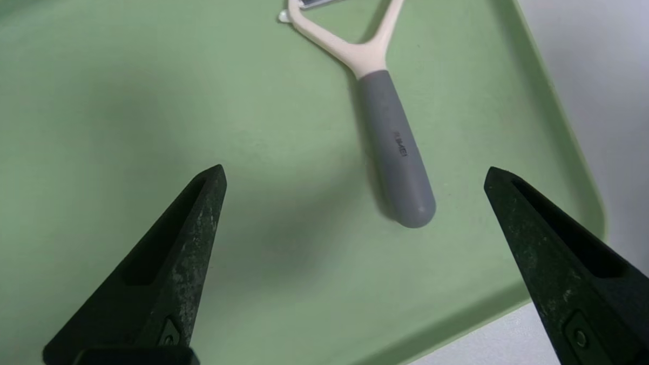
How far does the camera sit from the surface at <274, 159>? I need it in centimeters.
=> 19.8 cm.
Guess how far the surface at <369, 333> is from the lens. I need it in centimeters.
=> 19.9 cm.
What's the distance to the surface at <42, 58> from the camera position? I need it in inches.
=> 7.7 in.
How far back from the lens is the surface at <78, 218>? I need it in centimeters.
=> 19.5 cm.
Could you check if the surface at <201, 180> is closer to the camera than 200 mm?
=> Yep.
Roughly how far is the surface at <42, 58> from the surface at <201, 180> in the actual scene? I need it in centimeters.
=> 16.1 cm.
